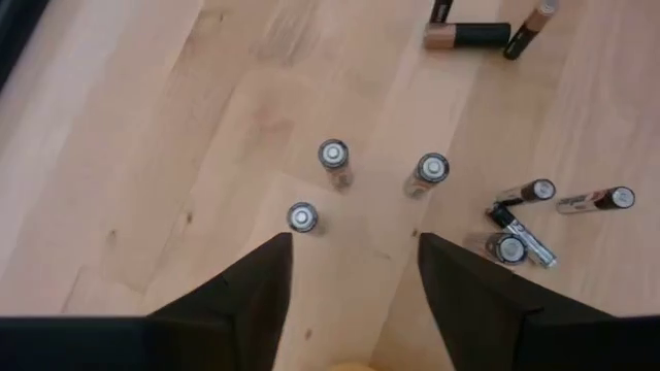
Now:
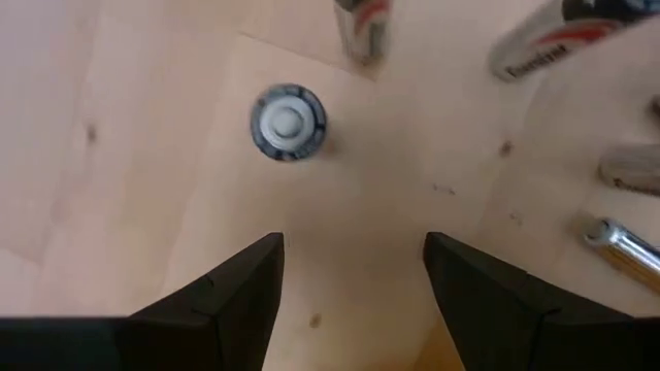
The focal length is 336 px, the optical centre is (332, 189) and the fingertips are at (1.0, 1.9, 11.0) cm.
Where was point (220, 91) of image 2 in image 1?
[264, 197]
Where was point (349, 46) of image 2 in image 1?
[331, 181]
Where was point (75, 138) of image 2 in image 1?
[179, 219]
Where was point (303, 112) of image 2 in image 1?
[308, 213]
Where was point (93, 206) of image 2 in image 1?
[183, 259]
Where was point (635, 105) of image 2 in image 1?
[477, 212]
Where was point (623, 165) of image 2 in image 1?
[473, 243]
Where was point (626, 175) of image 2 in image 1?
[474, 248]
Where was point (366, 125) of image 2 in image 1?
[340, 218]
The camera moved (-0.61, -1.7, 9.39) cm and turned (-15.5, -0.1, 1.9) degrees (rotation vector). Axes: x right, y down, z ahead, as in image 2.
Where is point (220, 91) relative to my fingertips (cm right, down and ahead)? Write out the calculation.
Same point in image 1: (264, 197)
Lens distortion: small
With the camera's turn undone = (264, 197) rotated by (15.5, 0.1, -1.9) degrees = (261, 107)
Parallax in x = 261 - 220 = 41 px
Pixels from centre = 261 - 332 = -71 px
Depth = (focal length × move right - pixels from centre × move ahead) / parallax = (336 × (-0.61) - (-71) × 9.39) / 41 = (-204.96 - (-666.69)) / 41 = 461.73 / 41 = 11.3 cm
Right of the camera = (x - centre x) × depth / focal length = (220 - 332) × 11.3 / 336 = -3.8 cm
Down from the camera = (y - centre y) × depth / focal length = (91 - 189) × 11.3 / 336 = -3.3 cm
From the fingertips = (right, down, depth) - fingertips = (-3.8, -3.3, 11.3) - (1.0, 1.9, 11.0) = (-4.8, -5.2, 0.3) cm
If I closed now, would that point be between the fingertips? no
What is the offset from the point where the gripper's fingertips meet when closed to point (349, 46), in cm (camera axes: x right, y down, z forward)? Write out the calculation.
Same point in image 1: (331, 181)
Lens distortion: small
With the camera's turn undone = (331, 181) rotated by (15.5, 0.1, -1.9) degrees = (330, 87)
Parallax in y = 87 - 46 = 41 px
Pixels from centre = 87 - 189 = -102 px
Depth = (focal length × move down - pixels from centre × move ahead) / parallax = (336 × (-1.7) - (-102) × 9.39) / 41 = (-571.2 - (-957.78)) / 41 = 386.58 / 41 = 9.4 cm
Right of the camera = (x - centre x) × depth / focal length = (349 - 332) × 9.4 / 336 = 0.5 cm
Down from the camera = (y - centre y) × depth / focal length = (46 - 189) × 9.4 / 336 = -4.0 cm
From the fingertips = (right, down, depth) - fingertips = (0.5, -4.0, 9.4) - (1.0, 1.9, 11.0) = (-0.5, -5.9, -1.6) cm
If I closed now, would that point be between the fingertips? no
